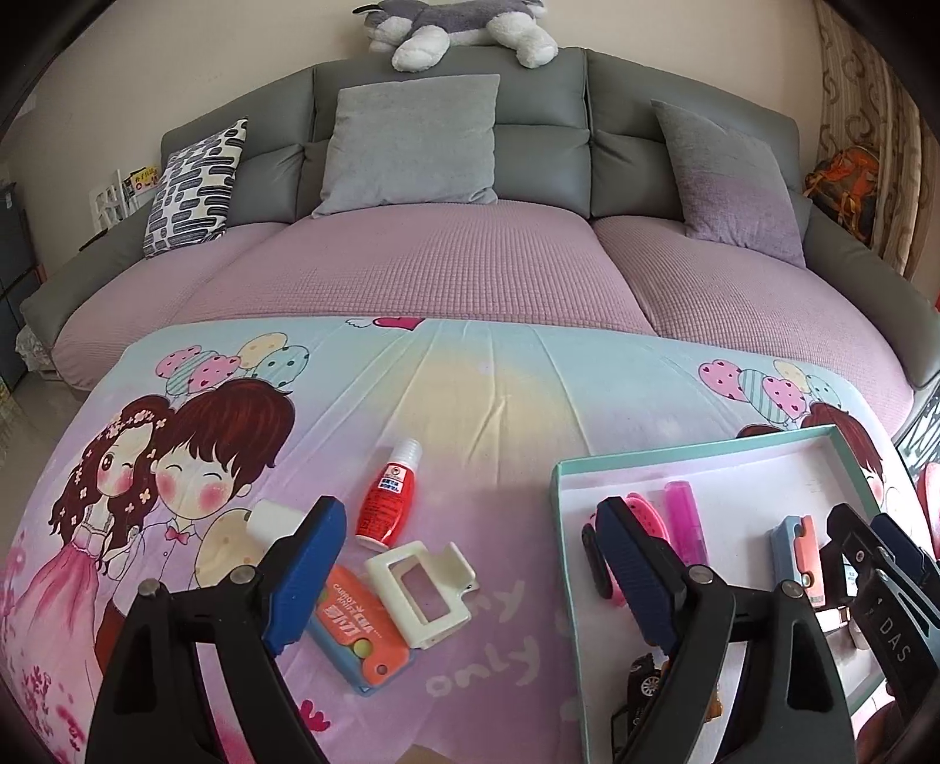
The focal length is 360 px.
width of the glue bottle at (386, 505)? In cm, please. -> approximately 2.6 cm
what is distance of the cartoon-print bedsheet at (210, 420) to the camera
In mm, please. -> approximately 256 mm
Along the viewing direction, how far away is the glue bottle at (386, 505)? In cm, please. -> approximately 19.8 cm
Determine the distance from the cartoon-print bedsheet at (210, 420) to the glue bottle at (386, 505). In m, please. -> approximately 0.192 m
